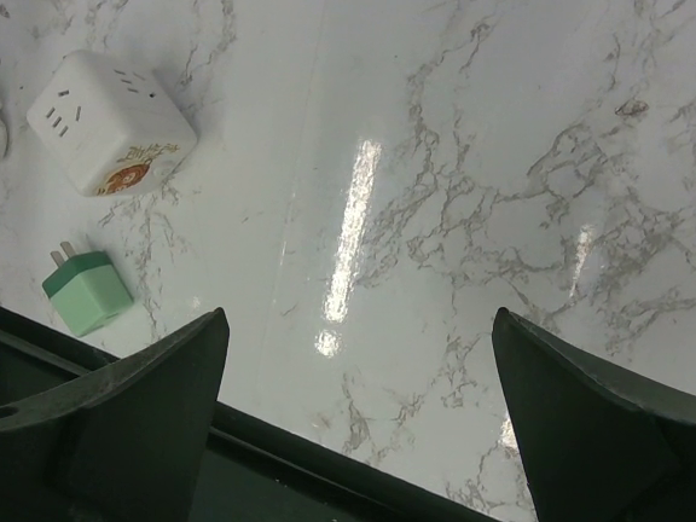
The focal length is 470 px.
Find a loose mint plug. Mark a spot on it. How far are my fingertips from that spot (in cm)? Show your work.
Where the fingertips would meet: at (359, 323), depth ≈ 14.9 cm
Loose mint plug: at (87, 291), depth ≈ 30.2 cm
Ahead = object depth - fingertip depth = 30.2 - 14.9 = 15.3 cm
Right of the fingertips ≈ -17.7 cm
Down from the fingertips ≈ 0.2 cm
Total distance = √(ahead² + right² + down²) = √(15.3² + (-17.7)² + 0.2²) = 23.4 cm
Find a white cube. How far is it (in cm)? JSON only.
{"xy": [109, 122], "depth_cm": 23.7}
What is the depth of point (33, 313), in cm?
36.0
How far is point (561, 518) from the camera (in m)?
0.10
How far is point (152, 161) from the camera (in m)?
0.27
